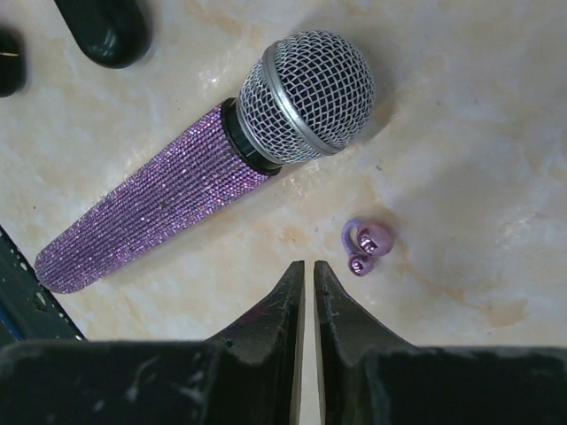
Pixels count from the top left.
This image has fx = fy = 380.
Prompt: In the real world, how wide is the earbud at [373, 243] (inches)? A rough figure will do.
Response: 1in

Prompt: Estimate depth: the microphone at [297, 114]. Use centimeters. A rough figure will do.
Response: 14cm

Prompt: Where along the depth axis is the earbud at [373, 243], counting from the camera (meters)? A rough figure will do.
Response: 0.18m

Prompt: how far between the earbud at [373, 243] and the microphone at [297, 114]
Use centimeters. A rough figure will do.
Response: 8cm

